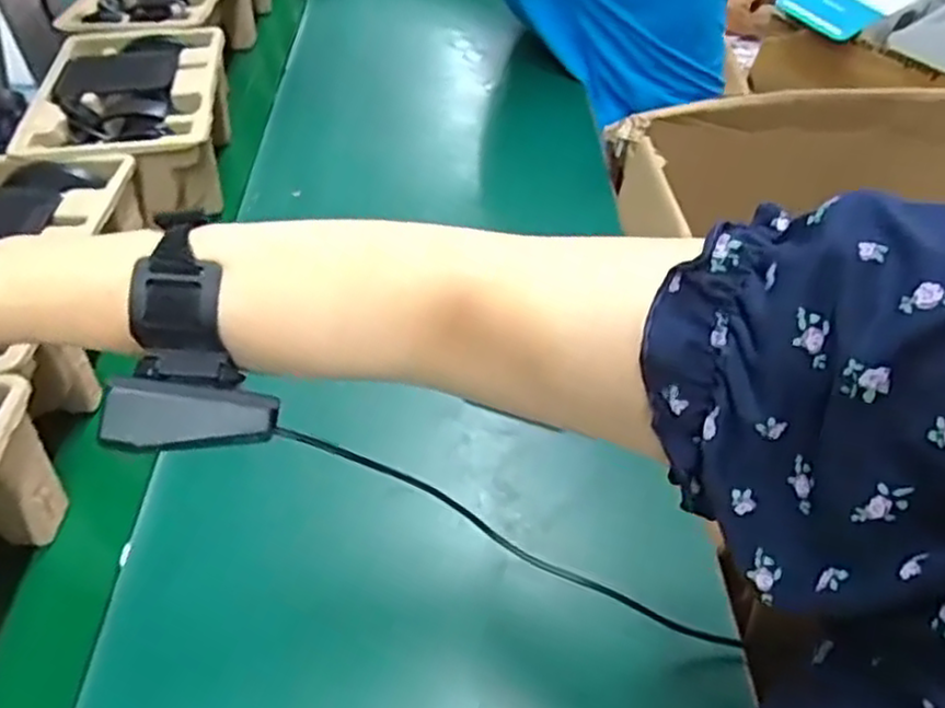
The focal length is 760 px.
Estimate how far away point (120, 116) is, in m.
0.656
